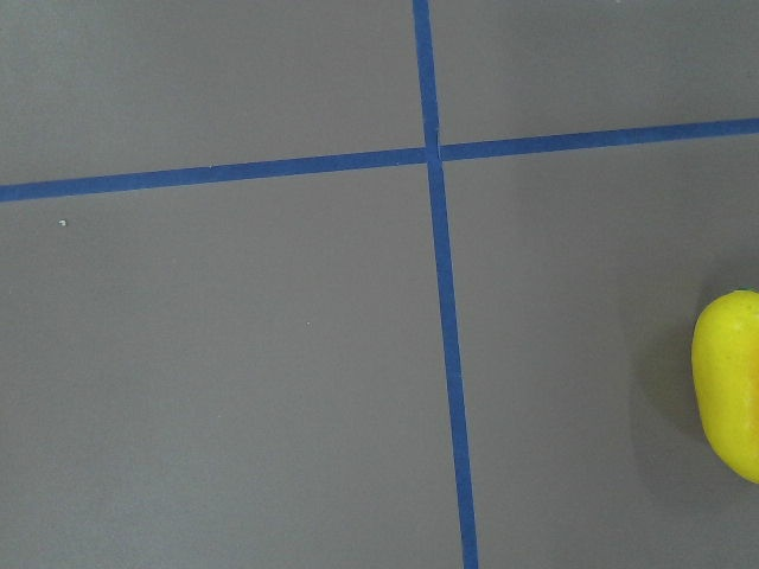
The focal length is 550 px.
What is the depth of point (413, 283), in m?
0.362
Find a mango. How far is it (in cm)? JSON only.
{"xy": [735, 397], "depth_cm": 31.2}
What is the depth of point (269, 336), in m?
0.361
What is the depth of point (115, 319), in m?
0.357
